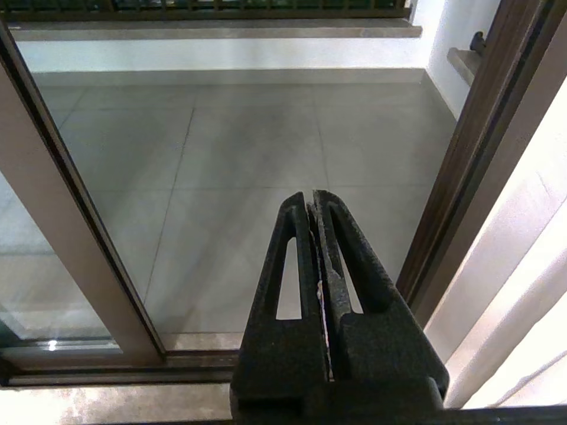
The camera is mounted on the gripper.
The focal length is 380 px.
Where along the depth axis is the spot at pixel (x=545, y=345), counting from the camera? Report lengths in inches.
About 17.6 inches.
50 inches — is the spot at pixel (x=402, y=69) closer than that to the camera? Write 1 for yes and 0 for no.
0
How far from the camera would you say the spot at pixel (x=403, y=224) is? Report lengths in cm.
About 129.1 centimetres.
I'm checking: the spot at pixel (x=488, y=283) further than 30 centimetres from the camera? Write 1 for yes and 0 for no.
1
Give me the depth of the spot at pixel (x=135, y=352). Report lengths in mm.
About 908 millimetres.
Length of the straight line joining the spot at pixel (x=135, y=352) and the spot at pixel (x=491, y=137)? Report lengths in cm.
About 86.7 centimetres.
